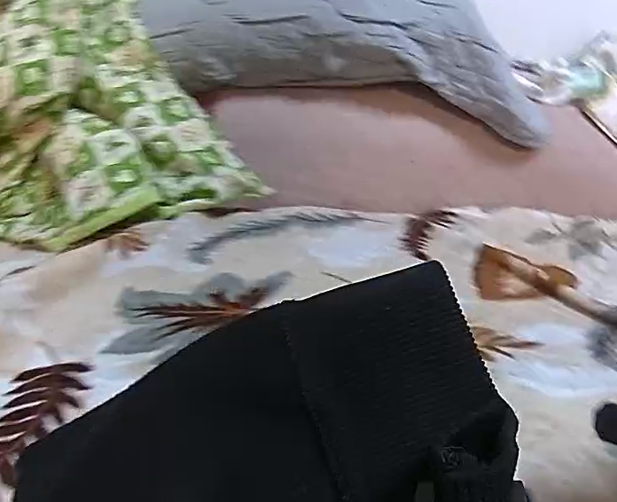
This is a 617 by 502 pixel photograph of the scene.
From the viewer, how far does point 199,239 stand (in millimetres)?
574

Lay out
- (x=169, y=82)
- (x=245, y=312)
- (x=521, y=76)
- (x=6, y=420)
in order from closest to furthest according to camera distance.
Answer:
1. (x=6, y=420)
2. (x=245, y=312)
3. (x=169, y=82)
4. (x=521, y=76)

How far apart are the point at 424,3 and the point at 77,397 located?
0.673m

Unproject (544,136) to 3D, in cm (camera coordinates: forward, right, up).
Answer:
(79.8, 35.8, 19.2)

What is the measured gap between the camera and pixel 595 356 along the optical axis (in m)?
0.387

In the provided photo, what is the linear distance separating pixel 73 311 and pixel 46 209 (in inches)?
9.82

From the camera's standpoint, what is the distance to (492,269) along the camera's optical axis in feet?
1.760

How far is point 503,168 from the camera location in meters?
0.807

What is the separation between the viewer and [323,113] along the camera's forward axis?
0.785 metres

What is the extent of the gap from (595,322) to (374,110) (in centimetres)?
46.8

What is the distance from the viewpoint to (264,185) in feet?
2.363

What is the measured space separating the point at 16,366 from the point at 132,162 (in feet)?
1.069

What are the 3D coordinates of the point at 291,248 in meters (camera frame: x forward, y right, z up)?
(0.555, -0.018, 0.002)

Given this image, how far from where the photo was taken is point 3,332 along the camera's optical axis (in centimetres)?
37.1

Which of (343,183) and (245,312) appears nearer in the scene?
(245,312)

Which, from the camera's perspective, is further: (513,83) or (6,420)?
(513,83)

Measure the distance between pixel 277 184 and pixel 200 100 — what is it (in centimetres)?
17.3

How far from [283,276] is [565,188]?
55.0 centimetres

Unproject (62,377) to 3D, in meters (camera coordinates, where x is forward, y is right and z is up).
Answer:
(0.351, -0.177, -0.076)

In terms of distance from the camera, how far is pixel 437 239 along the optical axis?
0.605 m

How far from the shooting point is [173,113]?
674mm

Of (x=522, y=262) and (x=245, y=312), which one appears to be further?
(x=522, y=262)

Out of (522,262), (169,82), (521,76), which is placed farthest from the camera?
(521,76)
